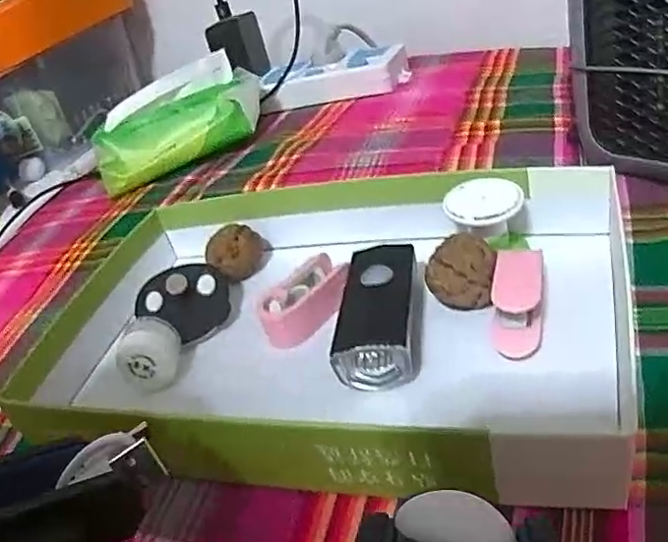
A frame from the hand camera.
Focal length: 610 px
Along the camera's viewing axis, the small grey mushroom-shaped gadget near x=454, y=530 is 10.1 centimeters out.
Measured point to point, the spot at pixel x=38, y=323 and the small grey mushroom-shaped gadget near x=454, y=530 are 32.6 centimeters apart.
By my estimate, the spot at pixel x=659, y=519 is 14.2 centimeters from the camera.
The distance from the camera to the spot at pixel x=50, y=531 is 11.8 centimeters.
The spot at pixel x=649, y=201 lies at roughly 27.0 centimeters from the camera.
Between the spot at pixel x=38, y=323 and the spot at pixel x=431, y=177, the greater distance from the camera belongs to the spot at pixel x=38, y=323.
Looking through the camera, the spot at pixel x=42, y=349 is about 25.0 centimeters away.
